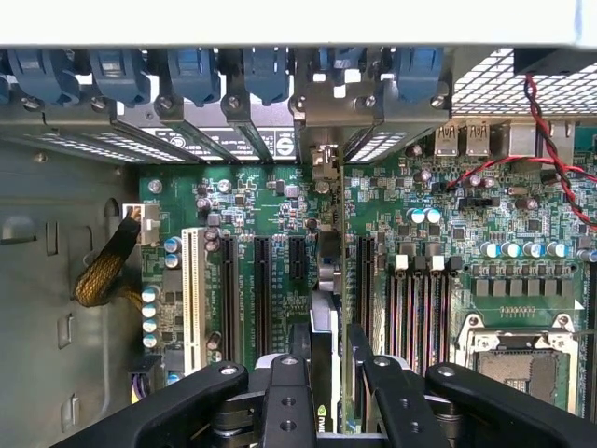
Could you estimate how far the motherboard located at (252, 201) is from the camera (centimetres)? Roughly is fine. 22 centimetres
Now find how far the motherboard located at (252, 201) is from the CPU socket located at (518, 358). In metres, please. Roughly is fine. 0.19 metres
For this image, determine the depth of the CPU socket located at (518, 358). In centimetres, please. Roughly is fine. 22 centimetres
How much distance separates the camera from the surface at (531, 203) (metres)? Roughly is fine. 0.21 metres
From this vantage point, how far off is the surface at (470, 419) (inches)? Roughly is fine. 4 inches
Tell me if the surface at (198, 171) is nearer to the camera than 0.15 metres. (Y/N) N
